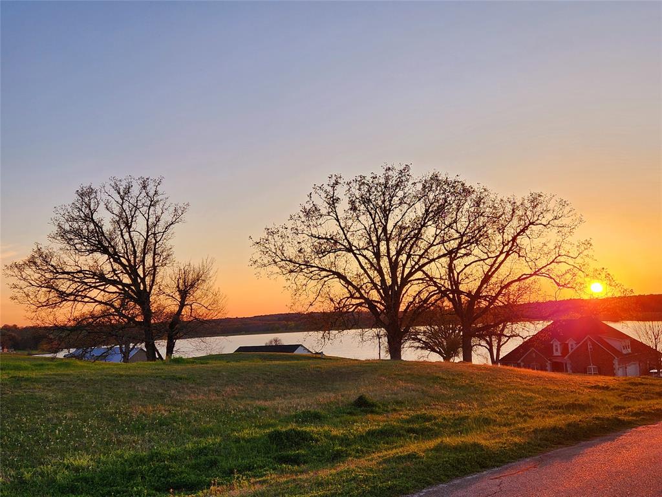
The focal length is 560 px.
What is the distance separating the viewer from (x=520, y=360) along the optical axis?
231 ft

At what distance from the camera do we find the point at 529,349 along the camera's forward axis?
2729 inches

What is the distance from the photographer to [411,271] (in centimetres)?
3512

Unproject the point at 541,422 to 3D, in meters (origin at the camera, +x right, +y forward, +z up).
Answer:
(5.25, 13.88, -4.33)

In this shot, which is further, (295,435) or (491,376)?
(491,376)

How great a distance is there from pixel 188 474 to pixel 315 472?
2.24 meters

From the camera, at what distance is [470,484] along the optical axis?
340 inches

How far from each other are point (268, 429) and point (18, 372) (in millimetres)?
12365

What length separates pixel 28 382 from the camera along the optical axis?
1722cm

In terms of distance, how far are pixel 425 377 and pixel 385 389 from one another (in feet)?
13.5

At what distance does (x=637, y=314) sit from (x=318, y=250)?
891 inches

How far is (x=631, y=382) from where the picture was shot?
2456cm

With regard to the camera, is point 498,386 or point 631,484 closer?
point 631,484

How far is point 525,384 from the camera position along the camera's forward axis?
22797 millimetres

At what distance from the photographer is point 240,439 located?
12055mm

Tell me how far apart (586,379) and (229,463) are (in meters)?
21.8

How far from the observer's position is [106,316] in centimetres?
3728

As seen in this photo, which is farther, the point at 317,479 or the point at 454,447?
the point at 454,447

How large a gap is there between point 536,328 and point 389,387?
95.6ft

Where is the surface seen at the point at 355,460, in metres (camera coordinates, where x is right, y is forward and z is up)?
(0.45, 10.45, -3.97)

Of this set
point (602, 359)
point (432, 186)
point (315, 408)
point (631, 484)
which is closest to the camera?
point (631, 484)

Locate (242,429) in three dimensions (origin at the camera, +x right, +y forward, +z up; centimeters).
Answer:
(-210, 1316, -427)

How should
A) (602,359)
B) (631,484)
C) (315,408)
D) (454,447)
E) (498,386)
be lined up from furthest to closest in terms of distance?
(602,359)
(498,386)
(315,408)
(454,447)
(631,484)
